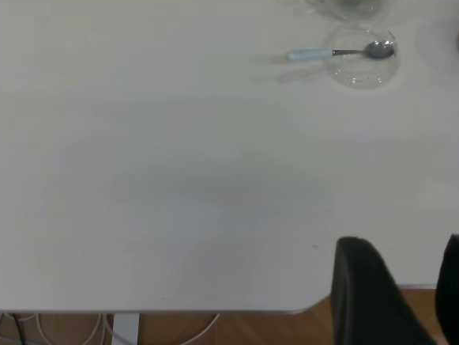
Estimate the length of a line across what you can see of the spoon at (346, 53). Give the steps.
True span ≈ 12.3 cm
Edges: (289, 60), (393, 48)
Span in the image = √((393 - 289)² + (60 - 48)²) = 105 px
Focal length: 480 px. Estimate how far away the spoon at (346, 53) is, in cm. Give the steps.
Depth = focal length · true span / span in the image = 480 · 12.3 / 105 = 56.2 cm
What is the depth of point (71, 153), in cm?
50.7
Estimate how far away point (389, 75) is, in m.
0.554
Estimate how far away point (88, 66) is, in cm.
55.3
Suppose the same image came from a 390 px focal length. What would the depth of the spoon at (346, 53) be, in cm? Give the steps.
Depth = focal length · true span / span in the image = 390 · 12.3 / 105 = 45.7 cm
